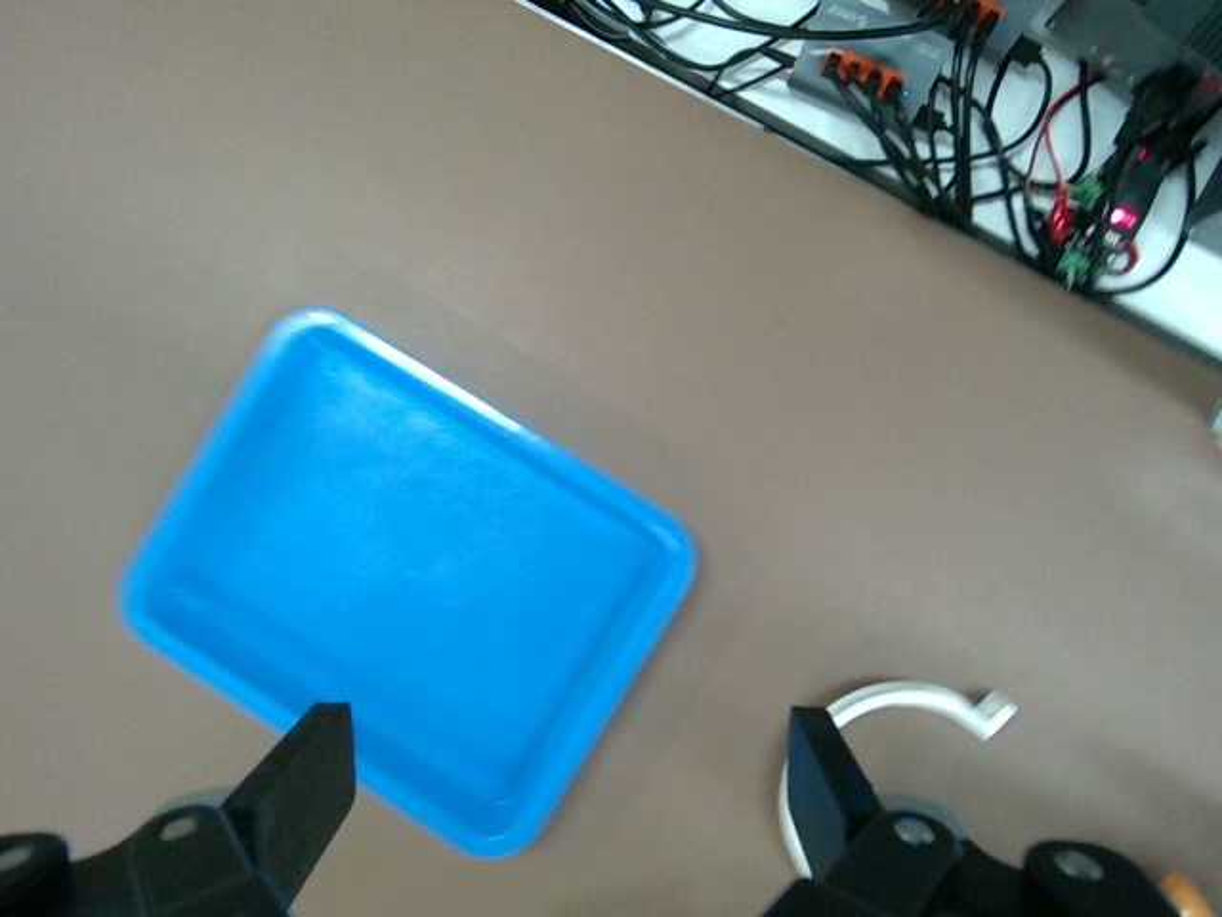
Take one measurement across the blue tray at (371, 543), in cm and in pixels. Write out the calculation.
Actual size ≈ 33.4 cm
Edge pixels: (197, 455), (612, 711)
Size in the image = √((612 - 197)² + (711 - 455)²) = 488 px
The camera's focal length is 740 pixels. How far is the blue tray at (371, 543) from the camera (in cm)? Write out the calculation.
Distance = focal length · actual size / size in the image = 740 · 33.4 / 488 = 50.6 cm
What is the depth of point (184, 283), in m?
0.54
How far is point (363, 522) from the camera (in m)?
0.53
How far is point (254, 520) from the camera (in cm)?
53.2
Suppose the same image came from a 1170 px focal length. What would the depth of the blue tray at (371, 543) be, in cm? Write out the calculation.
Distance = focal length · actual size / size in the image = 1170 · 33.4 / 488 = 80.1 cm
